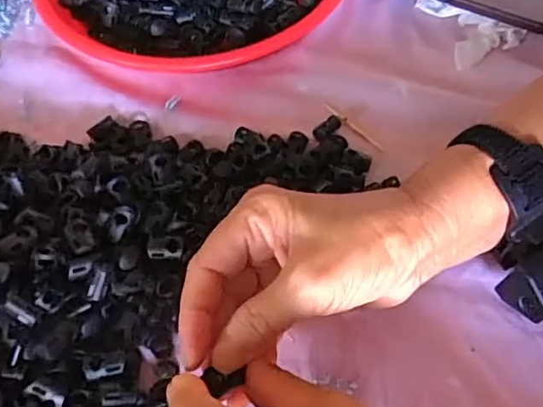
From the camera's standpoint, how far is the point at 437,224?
257 mm

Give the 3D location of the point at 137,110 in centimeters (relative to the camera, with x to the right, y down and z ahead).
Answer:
(-9.2, -6.5, 38.8)

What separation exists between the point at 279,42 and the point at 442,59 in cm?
12.5

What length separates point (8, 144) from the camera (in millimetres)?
379

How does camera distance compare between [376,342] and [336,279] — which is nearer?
[336,279]

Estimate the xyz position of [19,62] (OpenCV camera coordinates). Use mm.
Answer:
(-186, -106, 420)

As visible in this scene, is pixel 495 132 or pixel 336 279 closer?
pixel 336 279

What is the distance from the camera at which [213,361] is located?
250 mm

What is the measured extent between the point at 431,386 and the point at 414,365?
0.013 m

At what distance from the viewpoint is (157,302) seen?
0.311 m

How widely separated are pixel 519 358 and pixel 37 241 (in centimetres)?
26.9

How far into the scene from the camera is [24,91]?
1.335 feet

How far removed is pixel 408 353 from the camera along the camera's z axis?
30.4cm

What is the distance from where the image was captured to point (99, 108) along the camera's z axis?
0.391 meters

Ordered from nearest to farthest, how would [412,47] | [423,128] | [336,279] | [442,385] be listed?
[336,279] → [442,385] → [423,128] → [412,47]

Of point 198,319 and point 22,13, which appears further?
point 22,13

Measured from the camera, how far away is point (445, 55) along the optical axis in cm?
40.1

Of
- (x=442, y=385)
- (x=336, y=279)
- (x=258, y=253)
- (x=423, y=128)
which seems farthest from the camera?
(x=423, y=128)

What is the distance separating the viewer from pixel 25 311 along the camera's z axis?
287 mm

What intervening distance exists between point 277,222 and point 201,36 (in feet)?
0.689

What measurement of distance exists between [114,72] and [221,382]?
0.255 meters

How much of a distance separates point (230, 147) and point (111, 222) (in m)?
0.092

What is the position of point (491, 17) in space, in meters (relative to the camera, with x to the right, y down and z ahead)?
(0.168, -0.143, 0.395)
